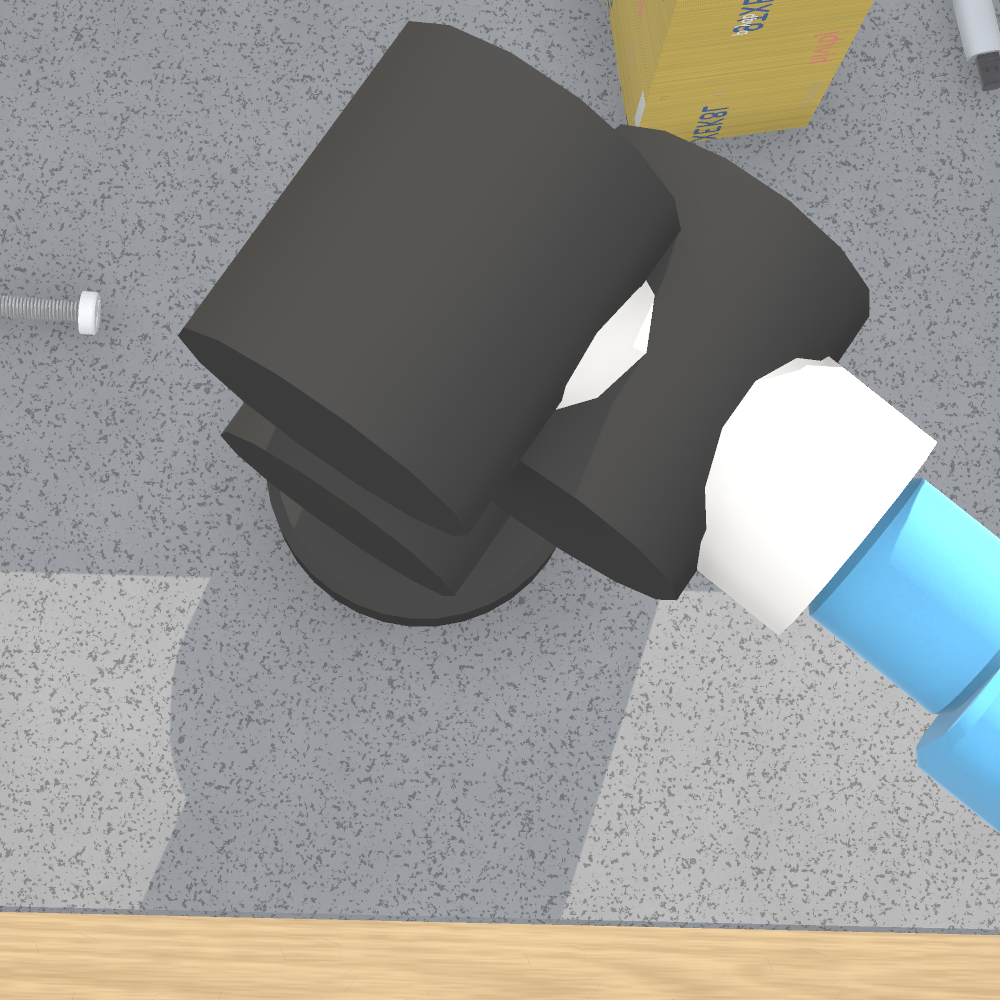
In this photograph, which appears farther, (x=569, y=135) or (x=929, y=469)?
(x=929, y=469)

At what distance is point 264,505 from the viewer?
80.5 cm

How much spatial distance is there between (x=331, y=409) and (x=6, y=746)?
1.136ft

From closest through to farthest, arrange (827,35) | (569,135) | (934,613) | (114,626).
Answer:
(569,135) → (934,613) → (827,35) → (114,626)

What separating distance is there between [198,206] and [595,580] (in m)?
0.20

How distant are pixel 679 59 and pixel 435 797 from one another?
0.27m

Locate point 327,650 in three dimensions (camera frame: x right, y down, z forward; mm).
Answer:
(-61, 53, 797)

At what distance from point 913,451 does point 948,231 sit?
0.989ft

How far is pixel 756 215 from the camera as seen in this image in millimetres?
541

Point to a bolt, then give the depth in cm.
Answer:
(56,310), 80.1 cm

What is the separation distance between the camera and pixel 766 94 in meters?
0.79

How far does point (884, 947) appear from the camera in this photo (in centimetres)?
157.5

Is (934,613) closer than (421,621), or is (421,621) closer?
(934,613)

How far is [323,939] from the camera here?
156.2cm

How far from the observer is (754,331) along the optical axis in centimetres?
54.1

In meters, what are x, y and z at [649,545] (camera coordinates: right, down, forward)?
(0.035, 0.011, 0.538)

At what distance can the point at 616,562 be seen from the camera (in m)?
0.57

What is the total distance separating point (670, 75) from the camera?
2.470 feet
